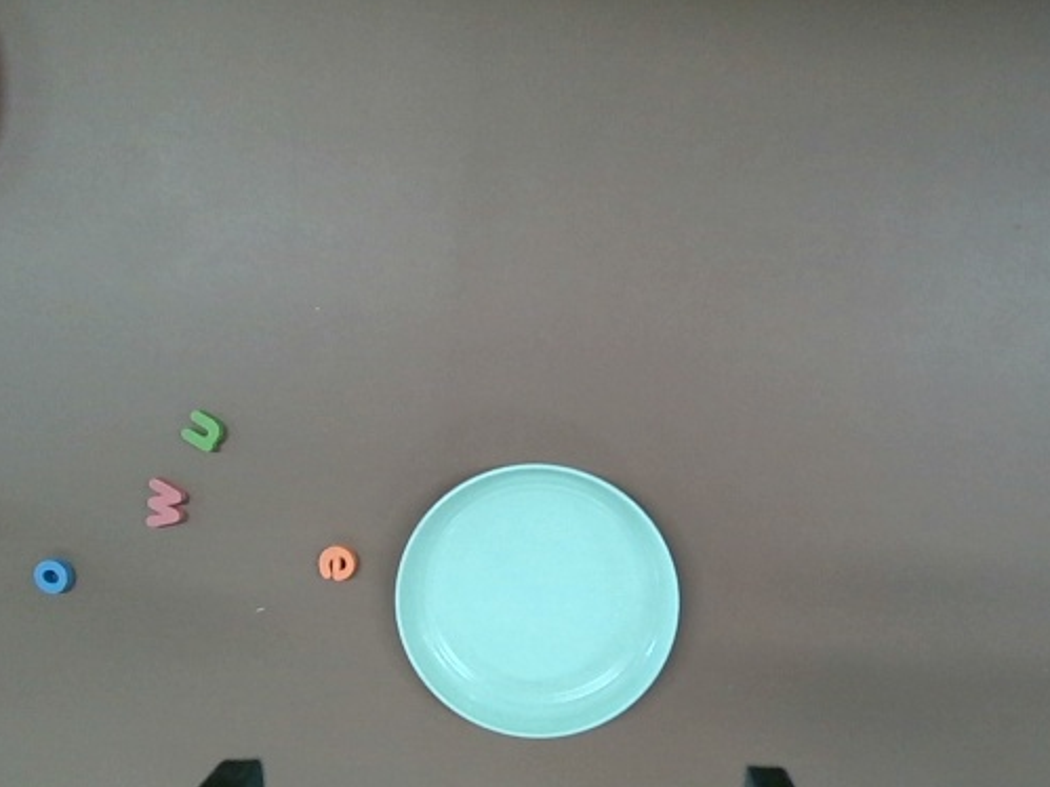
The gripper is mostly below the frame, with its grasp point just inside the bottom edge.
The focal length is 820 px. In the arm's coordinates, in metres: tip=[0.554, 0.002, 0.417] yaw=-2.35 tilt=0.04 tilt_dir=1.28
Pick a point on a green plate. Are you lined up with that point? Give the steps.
Green plate: pixel (537, 600)
Spot straight below the gripper: (563, 493)
Gap right in the picture ≈ -0.020 m
Gap up in the picture ≈ -0.079 m
Picture right, in the arm's axes = (cos(yaw), sin(yaw)) = (cos(-2.35), sin(-2.35)) = (-0.703, -0.711)
Picture up, in the arm's axes = (-sin(yaw), cos(yaw)) = (0.711, -0.703)
Move = gap right × picture right + gap up × picture up = -0.020 × (-0.703, -0.711) + (-0.079) × (0.711, -0.703) = (-0.042, 0.070) m
Target = tip + move = (0.554, 0.002) + (-0.042, 0.070) = (0.512, 0.072) m
Distance to move = √((-0.042)² + 0.070²) = 0.082 m
Lined up (within 0.02 m)? 0.082 ≥ 0.02, so no
